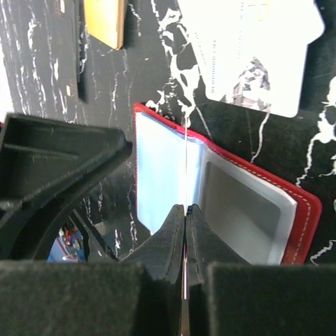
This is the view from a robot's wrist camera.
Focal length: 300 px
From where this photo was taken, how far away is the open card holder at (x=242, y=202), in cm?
Around 16.3 cm

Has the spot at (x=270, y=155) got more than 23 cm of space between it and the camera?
Nope

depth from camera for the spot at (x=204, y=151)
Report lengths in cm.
Around 18.0 cm

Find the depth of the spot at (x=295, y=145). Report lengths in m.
Around 0.132 m

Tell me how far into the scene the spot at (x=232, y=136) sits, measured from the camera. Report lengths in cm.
Around 16.2 cm

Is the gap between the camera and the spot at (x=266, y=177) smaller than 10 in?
Yep

